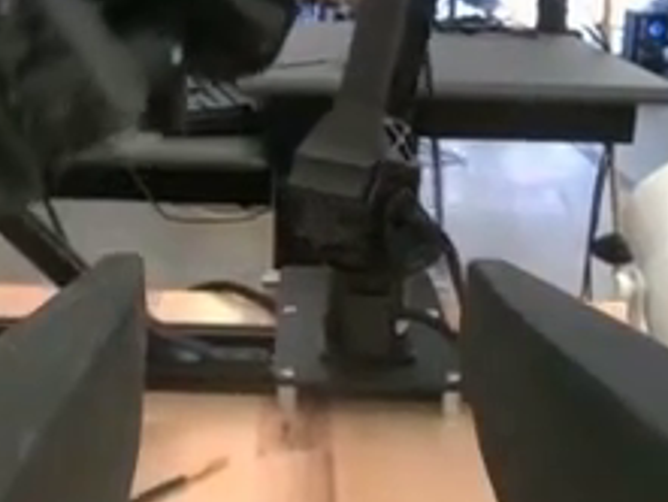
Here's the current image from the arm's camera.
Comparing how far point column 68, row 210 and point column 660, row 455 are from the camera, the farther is point column 68, row 210.
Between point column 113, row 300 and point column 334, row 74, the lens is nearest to point column 113, row 300.
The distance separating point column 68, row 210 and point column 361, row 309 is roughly 51.4 cm.
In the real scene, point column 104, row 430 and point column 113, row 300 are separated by 1.3 cm, point to point.
